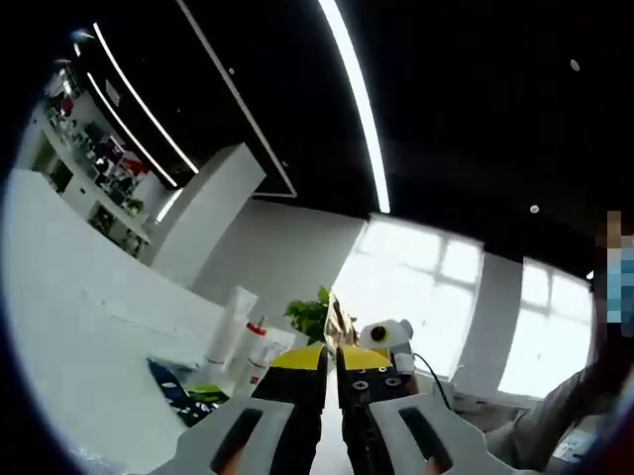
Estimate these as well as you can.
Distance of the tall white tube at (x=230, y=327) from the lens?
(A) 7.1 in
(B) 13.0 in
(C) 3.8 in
B
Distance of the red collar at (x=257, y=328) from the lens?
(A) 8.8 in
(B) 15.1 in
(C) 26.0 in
B
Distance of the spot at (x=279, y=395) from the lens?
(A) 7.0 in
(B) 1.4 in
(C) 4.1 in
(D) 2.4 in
D
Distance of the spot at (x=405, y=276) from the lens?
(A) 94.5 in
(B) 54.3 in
A
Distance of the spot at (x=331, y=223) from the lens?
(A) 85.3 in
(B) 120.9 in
B
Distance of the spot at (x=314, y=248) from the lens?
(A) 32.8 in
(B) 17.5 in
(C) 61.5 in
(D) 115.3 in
D
